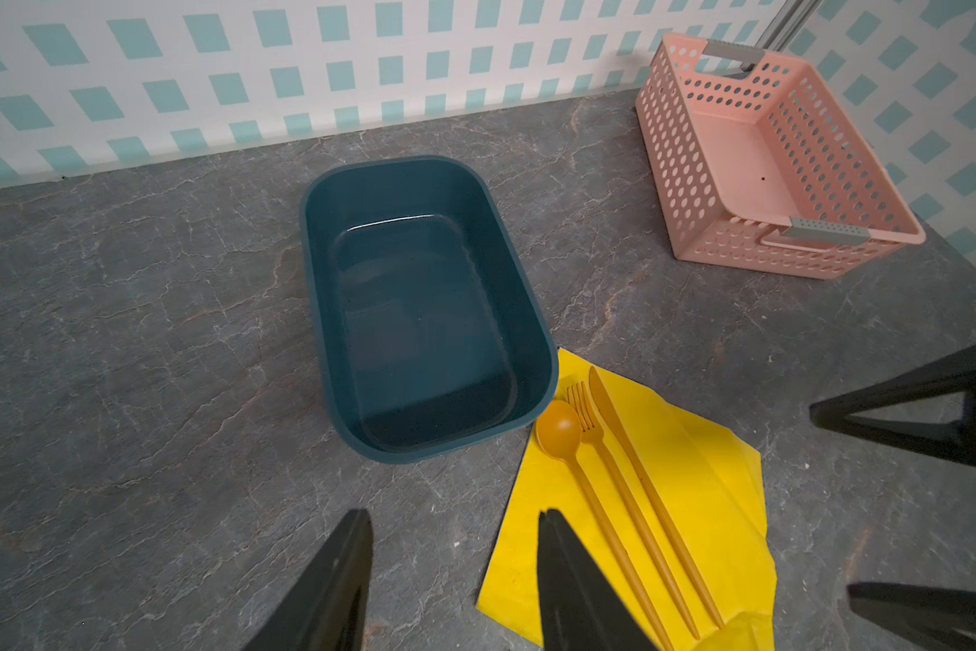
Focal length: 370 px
Question: is the dark blue tub at pixel column 436, row 348 on the gripper's right side
Answer: No

Question: What advance is still needed to bring the fingertips level with the dark blue tub at pixel column 436, row 348, in centimeters? Number only.
Answer: 22.2

